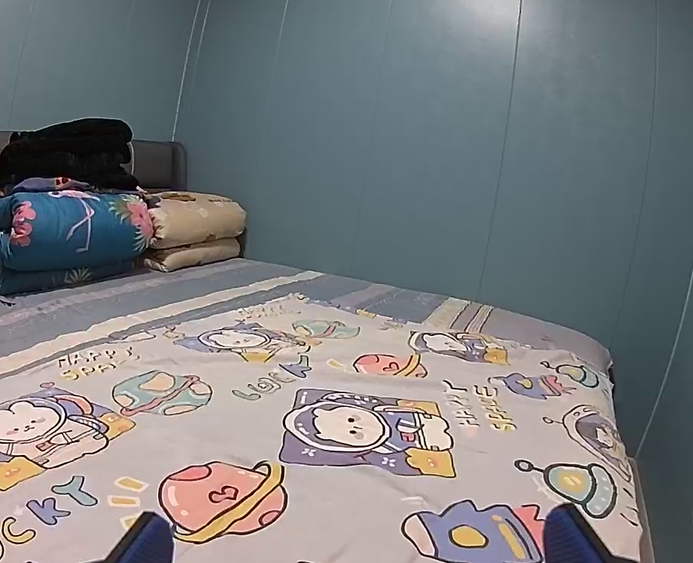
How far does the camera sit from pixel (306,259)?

2.28m

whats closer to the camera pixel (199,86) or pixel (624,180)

pixel (624,180)

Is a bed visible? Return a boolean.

true

